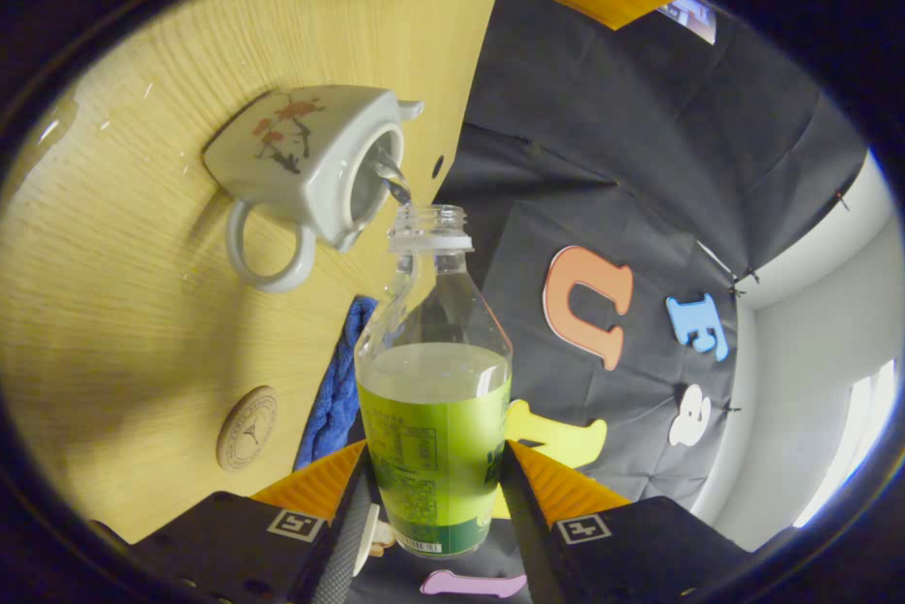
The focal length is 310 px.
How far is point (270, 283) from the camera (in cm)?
9.4
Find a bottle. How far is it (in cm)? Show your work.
Position in the image: (430, 346)
Edges: (357, 379), (510, 383)
Size in the image = sqrt((510 - 357)^2 + (383 - 379)^2) = 153 px
Actual size: about 5.3 cm
Depth = focal length * actual size / size in the image = 310 * 5.3 / 153 = 10.7 cm
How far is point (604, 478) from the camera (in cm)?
62.6
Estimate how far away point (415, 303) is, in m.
0.10
